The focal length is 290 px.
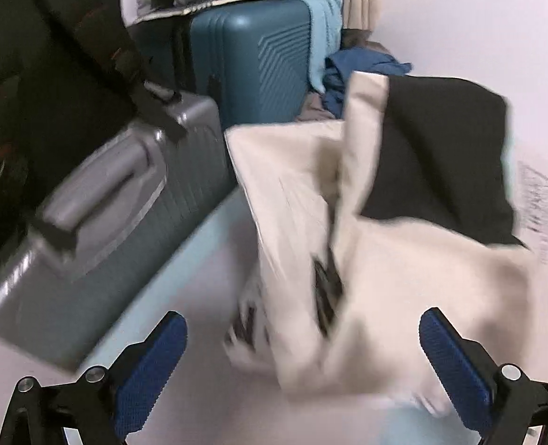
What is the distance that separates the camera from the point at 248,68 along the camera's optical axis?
1.400 feet

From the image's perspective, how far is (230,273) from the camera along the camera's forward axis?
0.387 m

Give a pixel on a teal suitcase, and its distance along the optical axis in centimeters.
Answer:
(253, 55), 41.2 centimeters

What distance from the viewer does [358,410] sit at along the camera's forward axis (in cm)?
26.7

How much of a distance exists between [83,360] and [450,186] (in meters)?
0.531

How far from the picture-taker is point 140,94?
1.111 feet

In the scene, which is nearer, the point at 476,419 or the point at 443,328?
the point at 476,419

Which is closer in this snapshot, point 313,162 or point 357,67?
point 313,162

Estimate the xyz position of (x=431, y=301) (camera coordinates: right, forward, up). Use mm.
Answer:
(112, 179, -56)

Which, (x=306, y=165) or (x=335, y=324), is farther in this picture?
(x=306, y=165)

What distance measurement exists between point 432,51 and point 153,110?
734 mm

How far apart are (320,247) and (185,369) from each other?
0.732ft

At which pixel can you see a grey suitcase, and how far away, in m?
(103, 227), 0.333 m

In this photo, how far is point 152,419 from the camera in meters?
0.258

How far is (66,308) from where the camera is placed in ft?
0.998

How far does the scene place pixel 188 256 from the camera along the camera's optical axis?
1.334 feet

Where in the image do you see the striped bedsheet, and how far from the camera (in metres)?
(229,435), 0.251 metres

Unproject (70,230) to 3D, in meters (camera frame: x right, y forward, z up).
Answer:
(-0.248, 0.287, -0.006)

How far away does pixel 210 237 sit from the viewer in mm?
426

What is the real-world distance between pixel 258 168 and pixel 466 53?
2.445 ft
